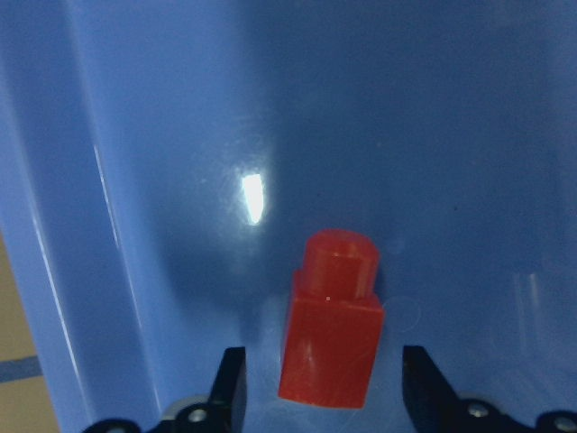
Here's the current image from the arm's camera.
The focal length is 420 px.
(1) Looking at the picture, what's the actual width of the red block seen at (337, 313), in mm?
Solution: I'd estimate 31 millimetres.
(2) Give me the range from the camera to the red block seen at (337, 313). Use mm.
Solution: I'd say 143 millimetres.
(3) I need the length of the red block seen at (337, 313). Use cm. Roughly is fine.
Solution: Around 6 centimetres long.
